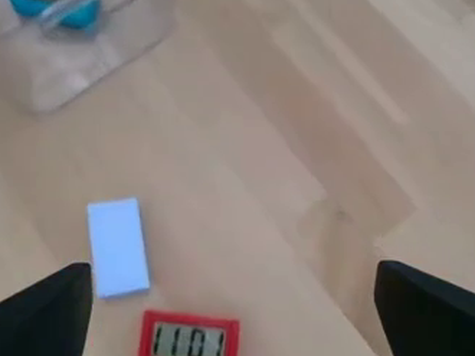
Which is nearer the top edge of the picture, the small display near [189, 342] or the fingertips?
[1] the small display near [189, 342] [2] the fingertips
2

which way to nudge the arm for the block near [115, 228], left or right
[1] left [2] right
1

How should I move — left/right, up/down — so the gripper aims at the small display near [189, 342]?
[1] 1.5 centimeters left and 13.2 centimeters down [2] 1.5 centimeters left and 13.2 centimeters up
1

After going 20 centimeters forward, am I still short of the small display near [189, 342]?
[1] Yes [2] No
2

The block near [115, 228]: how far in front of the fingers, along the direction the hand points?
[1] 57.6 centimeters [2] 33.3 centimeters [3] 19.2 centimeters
3

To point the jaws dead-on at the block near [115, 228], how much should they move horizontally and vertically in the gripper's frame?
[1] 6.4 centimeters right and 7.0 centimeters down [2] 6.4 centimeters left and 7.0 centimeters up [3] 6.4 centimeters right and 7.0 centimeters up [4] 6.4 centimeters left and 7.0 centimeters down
4

